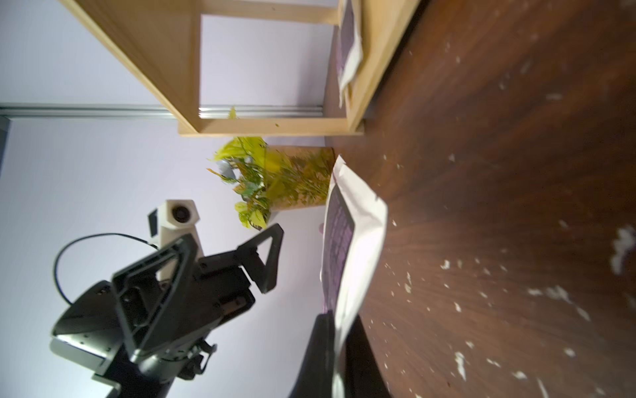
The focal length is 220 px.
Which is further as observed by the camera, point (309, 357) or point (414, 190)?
point (414, 190)

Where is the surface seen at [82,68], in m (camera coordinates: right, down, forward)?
(-0.631, -0.318, 0.575)

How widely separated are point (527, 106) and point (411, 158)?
9.2 centimetres

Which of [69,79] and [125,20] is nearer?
[125,20]

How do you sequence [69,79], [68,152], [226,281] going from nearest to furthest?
[226,281]
[69,79]
[68,152]

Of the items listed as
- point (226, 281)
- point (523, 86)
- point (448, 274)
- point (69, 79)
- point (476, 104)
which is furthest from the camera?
point (69, 79)

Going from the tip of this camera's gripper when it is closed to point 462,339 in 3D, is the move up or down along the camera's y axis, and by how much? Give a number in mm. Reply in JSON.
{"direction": "down", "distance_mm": 27}

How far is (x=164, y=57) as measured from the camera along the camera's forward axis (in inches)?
8.23

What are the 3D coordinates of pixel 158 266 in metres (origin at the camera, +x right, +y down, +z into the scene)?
(-0.137, 0.050, 0.182)

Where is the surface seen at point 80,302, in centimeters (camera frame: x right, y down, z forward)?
(-25.2, 9.7, 22.7)

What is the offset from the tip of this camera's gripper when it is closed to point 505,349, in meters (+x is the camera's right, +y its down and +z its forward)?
(0.085, 0.016, 0.011)

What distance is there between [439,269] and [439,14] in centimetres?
15.1

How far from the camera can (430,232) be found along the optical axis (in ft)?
0.527

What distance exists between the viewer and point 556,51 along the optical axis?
0.078 meters

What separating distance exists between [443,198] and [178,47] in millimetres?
290

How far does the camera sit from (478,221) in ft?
0.384

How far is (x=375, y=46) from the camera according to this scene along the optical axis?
19.1cm

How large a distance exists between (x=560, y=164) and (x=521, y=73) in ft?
0.127

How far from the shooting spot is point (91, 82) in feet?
2.031

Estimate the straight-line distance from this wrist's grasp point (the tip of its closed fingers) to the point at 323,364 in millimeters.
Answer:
30

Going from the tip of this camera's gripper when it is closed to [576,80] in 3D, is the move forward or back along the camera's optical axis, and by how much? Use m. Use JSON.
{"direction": "back", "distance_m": 0.022}

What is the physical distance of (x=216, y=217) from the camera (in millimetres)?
699

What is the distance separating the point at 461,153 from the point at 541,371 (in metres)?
0.097

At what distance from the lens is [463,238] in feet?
0.420

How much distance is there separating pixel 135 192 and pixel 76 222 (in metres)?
0.175

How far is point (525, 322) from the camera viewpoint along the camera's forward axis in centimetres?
9.5
